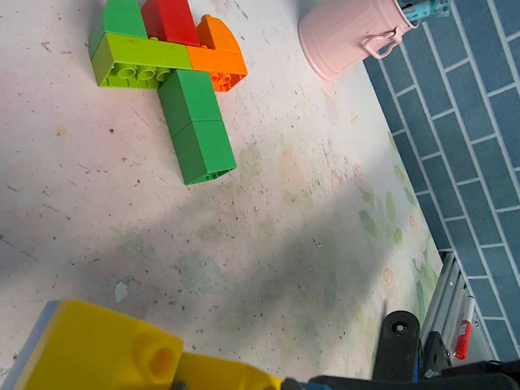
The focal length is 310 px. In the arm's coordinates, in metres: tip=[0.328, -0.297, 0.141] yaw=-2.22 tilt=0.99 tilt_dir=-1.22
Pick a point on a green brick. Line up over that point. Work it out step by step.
Green brick: at (205, 156)
Going straight down, the gripper lands at: (234, 385)
Offset right in the image ≈ 0.053 m (as if seen from straight overhead; perspective puts the point's pixel left of the landing spot)
Offset up in the image ≈ 0.126 m
Image right, in the arm's axes = (cos(yaw), sin(yaw)) = (cos(-2.22), sin(-2.22)) = (-0.605, -0.797)
Image up, in the arm's axes = (-sin(yaw), cos(yaw)) = (0.797, -0.605)
Move = offset right × image right + offset up × image up = 0.053 × (-0.605, -0.797) + 0.126 × (0.797, -0.605) = (0.068, -0.118) m
New position = tip + move = (0.328, -0.297) + (0.068, -0.118) = (0.396, -0.415) m
Length of the move = √(0.068² + (-0.118)²) = 0.136 m
Lined up to begin with (within 0.02 m)? 0.136 ≥ 0.02, so no
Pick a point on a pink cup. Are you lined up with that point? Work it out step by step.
Pink cup: at (358, 22)
Going straight down, the gripper lands at: (234, 385)
Offset right in the image ≈ 0.235 m
Offset up in the image ≈ 0.332 m
Image right, in the arm's axes = (cos(yaw), sin(yaw)) = (cos(-2.22), sin(-2.22)) = (-0.605, -0.797)
Image up, in the arm's axes = (-sin(yaw), cos(yaw)) = (0.797, -0.605)
Move = offset right × image right + offset up × image up = 0.235 × (-0.605, -0.797) + 0.332 × (0.797, -0.605) = (0.122, -0.388) m
New position = tip + move = (0.328, -0.297) + (0.122, -0.388) = (0.450, -0.685) m
Length of the move = √(0.122² + (-0.388)²) = 0.407 m
Lined up (within 0.02 m)? 0.407 ≥ 0.02, so no
